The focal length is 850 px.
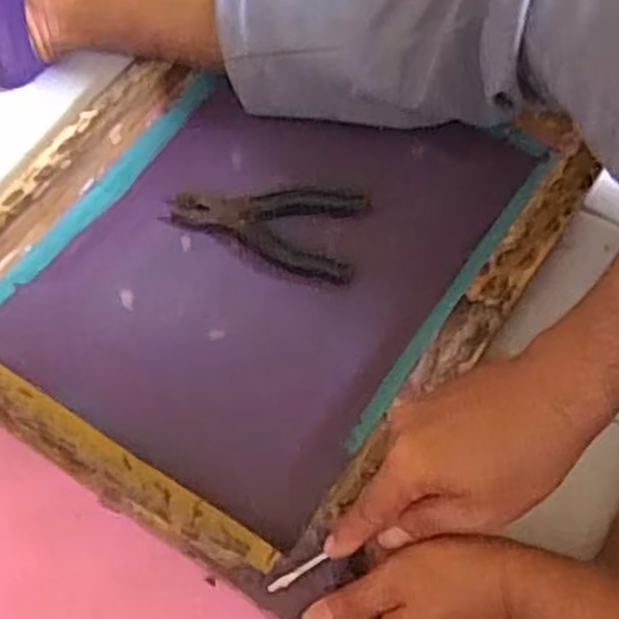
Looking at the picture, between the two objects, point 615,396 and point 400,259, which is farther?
point 400,259

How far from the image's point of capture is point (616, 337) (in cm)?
40.7

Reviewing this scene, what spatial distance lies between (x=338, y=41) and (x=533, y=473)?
0.341m

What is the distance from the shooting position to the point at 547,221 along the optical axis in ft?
2.004

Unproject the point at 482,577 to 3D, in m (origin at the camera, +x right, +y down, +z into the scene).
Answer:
(0.092, 0.143, 0.451)

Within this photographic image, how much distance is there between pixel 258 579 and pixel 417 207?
0.306m

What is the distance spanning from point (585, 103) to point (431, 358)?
0.182 metres

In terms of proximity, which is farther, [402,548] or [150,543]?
[150,543]

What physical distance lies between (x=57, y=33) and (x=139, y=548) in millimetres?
405

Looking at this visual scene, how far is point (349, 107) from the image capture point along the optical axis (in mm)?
652

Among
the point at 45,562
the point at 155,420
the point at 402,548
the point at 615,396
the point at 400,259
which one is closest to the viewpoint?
the point at 615,396

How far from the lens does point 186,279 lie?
0.629 metres

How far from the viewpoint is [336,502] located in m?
0.517

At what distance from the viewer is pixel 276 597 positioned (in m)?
0.489

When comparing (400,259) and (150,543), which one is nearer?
(150,543)

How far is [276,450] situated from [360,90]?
0.878 ft

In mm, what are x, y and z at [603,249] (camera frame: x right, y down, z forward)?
(220, -44, 650)

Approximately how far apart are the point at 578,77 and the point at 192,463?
0.344 m

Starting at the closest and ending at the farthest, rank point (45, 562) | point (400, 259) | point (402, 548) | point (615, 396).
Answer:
point (615, 396)
point (402, 548)
point (45, 562)
point (400, 259)

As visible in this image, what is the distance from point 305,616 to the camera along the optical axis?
1.583 feet

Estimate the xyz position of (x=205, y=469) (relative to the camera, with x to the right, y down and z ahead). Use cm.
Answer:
(-7.0, 10.7, 56.3)

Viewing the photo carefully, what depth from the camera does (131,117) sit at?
663 mm

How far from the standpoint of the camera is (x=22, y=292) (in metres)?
0.618
